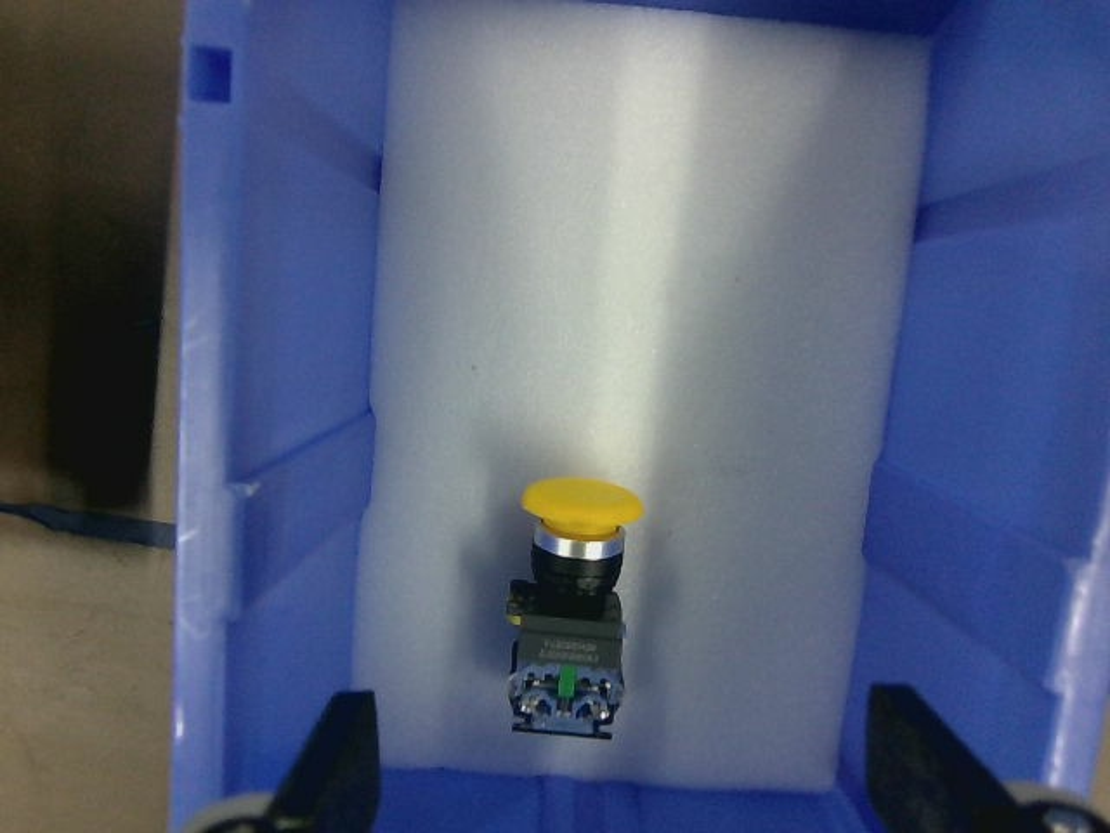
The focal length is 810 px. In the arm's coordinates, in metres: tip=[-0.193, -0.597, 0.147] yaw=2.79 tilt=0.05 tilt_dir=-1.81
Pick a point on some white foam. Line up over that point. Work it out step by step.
White foam: pixel (649, 209)
Spot straight below the gripper: (600, 586)
Error right in the picture ≈ 0.019 m
Error up in the picture ≈ 0.119 m
Picture right, in the arm's axes = (cos(yaw), sin(yaw)) = (cos(2.79), sin(2.79)) = (-0.939, 0.344)
Picture up, in the arm's axes = (-sin(yaw), cos(yaw)) = (-0.344, -0.939)
Move = error right × picture right + error up × picture up = 0.019 × (-0.939, 0.344) + 0.119 × (-0.344, -0.939) = (-0.059, -0.105) m
Target = tip + move = (-0.193, -0.597) + (-0.059, -0.105) = (-0.252, -0.702) m
Length of the move = √((-0.059)² + (-0.105)²) = 0.120 m
Lined up already (within 0.02 m)? 0.120 ≥ 0.02, so no
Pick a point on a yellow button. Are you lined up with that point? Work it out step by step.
Yellow button: pixel (576, 507)
Spot straight below the gripper: (600, 586)
Error right in the picture ≈ -0.007 m
Error up in the picture ≈ 0.024 m
Picture right, in the arm's axes = (cos(yaw), sin(yaw)) = (cos(2.79), sin(2.79)) = (-0.939, 0.344)
Picture up, in the arm's axes = (-sin(yaw), cos(yaw)) = (-0.344, -0.939)
Move = error right × picture right + error up × picture up = -0.007 × (-0.939, 0.344) + 0.024 × (-0.344, -0.939) = (-0.002, -0.025) m
Target = tip + move = (-0.193, -0.597) + (-0.002, -0.025) = (-0.195, -0.622) m
Length of the move = √((-0.002)² + (-0.025)²) = 0.025 m
Lined up (within 0.02 m)? 0.025 ≥ 0.02, so no
